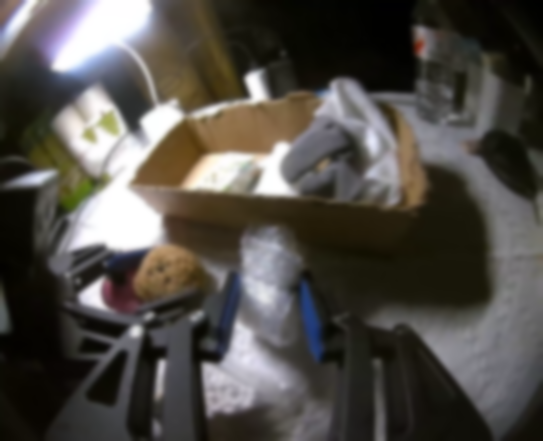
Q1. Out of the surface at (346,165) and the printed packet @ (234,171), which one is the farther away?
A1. The printed packet @ (234,171)

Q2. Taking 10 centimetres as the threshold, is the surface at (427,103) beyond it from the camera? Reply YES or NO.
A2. YES

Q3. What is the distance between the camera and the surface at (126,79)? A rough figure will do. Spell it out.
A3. Thirty-eight centimetres

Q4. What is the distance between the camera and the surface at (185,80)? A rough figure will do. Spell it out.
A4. Forty-two centimetres

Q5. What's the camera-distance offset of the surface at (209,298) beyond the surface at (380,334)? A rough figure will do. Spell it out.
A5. Three centimetres

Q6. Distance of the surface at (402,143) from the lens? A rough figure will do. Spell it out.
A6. Fourteen centimetres

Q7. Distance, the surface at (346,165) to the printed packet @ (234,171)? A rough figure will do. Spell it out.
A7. Eleven centimetres

